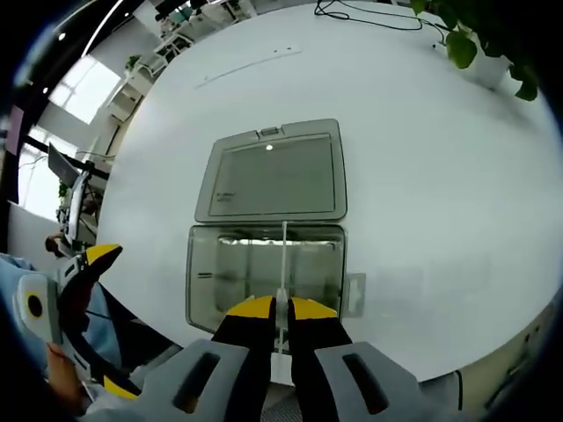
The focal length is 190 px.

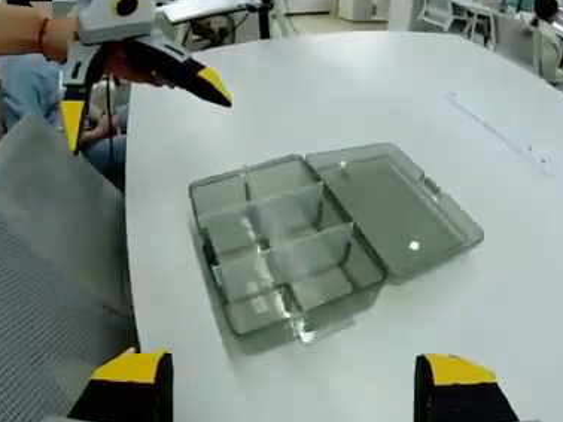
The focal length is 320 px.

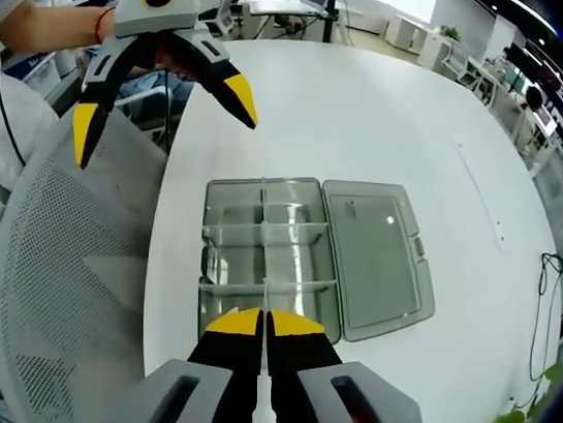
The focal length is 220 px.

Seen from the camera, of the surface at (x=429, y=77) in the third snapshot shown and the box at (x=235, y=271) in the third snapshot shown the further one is the surface at (x=429, y=77) in the third snapshot shown.
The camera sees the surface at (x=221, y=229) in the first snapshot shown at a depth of 7.6 inches.
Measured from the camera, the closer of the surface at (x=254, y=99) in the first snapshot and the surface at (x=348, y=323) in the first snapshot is the surface at (x=348, y=323) in the first snapshot.
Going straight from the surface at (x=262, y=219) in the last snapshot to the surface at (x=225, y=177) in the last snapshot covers 3.0 inches.
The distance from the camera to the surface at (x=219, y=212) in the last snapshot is 9.6 inches.
